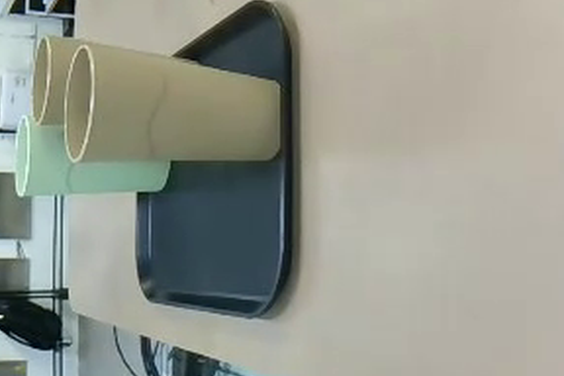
- I need the width of the tan cup near 138,106.
(A) 0.215 meters
(B) 0.107 meters
(C) 0.151 meters
(D) 0.075 meters
- D
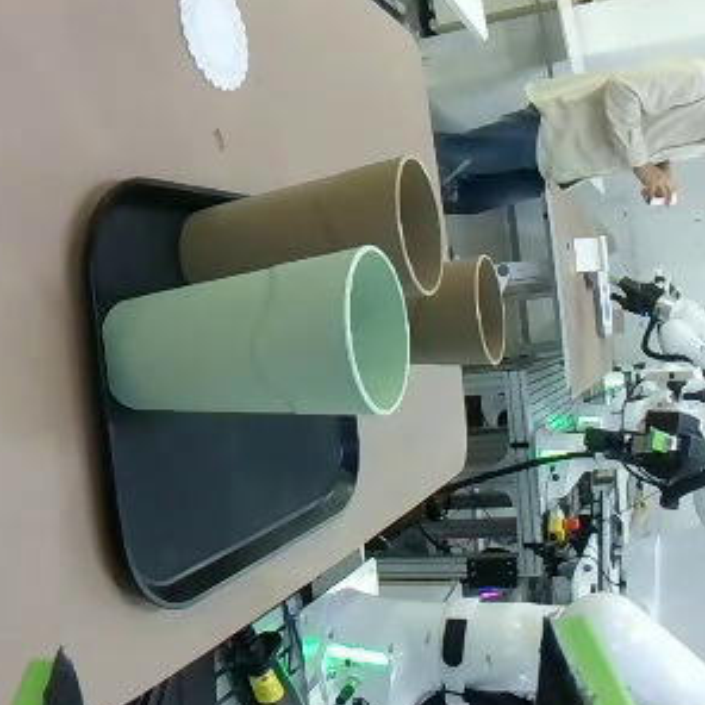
- I need the width of the pale mint green tumbler near 306,337.
(A) 0.071 meters
(B) 0.225 meters
(C) 0.127 meters
(D) 0.402 meters
- A
